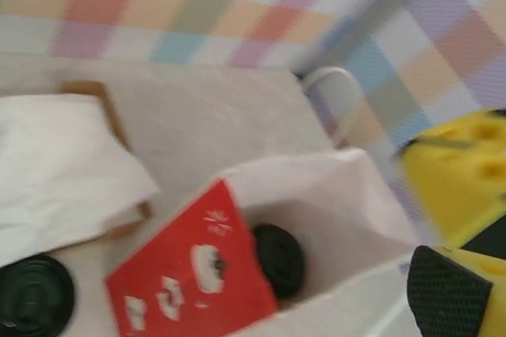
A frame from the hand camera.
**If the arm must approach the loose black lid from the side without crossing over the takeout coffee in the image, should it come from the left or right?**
left

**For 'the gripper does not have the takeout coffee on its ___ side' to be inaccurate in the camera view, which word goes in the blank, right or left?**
right

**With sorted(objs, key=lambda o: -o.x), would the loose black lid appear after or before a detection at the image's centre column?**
after

